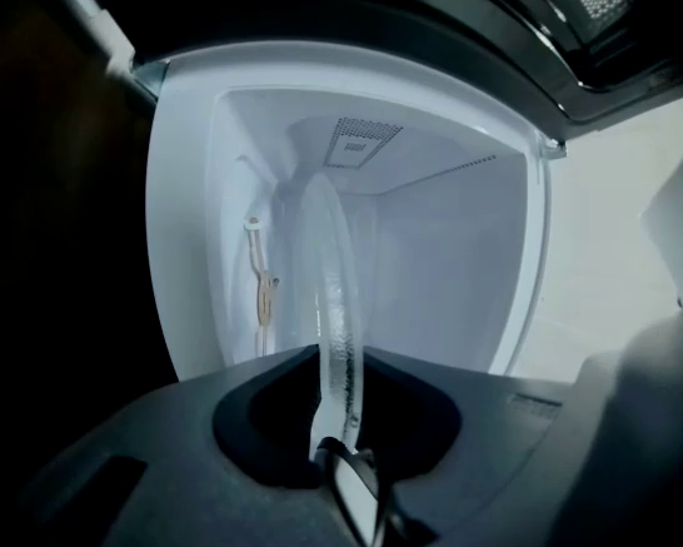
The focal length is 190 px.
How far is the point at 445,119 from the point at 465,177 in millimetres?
89

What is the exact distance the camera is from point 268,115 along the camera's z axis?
0.07 metres

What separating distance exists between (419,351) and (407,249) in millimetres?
131

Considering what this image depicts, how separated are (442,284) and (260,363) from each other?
18.0 cm

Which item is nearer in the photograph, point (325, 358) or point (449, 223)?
point (325, 358)

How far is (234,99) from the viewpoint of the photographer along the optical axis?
5.3 cm

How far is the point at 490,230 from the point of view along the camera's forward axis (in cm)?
12.3

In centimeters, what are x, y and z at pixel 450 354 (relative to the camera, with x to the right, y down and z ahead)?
(10.9, 8.2, 16.9)

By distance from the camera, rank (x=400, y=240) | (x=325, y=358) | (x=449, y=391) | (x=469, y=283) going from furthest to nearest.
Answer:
(x=400, y=240) → (x=469, y=283) → (x=325, y=358) → (x=449, y=391)

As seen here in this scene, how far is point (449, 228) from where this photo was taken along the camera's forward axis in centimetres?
16.9

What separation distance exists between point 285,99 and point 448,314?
0.21m

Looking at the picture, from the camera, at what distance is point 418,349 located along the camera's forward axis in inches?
8.87

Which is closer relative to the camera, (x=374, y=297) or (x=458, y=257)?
(x=458, y=257)

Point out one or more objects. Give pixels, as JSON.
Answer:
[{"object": "glass plate", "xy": [330, 276]}]

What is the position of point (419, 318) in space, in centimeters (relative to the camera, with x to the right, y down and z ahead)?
(9.6, 5.6, 22.5)

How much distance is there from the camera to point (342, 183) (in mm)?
264

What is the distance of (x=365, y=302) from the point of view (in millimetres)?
342

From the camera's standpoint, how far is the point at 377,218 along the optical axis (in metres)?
0.31
